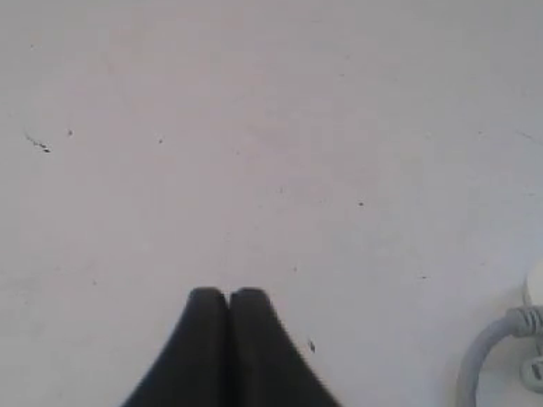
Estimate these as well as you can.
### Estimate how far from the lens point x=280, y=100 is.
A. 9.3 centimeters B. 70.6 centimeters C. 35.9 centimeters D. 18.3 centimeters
C.

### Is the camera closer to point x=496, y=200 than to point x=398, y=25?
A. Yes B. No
A.

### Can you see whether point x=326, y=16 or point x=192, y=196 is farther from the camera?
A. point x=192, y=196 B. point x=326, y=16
B.

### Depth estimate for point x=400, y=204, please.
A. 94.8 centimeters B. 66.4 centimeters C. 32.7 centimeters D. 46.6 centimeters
C.

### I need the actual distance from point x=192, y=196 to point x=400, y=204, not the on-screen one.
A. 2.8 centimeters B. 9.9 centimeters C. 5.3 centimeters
B.

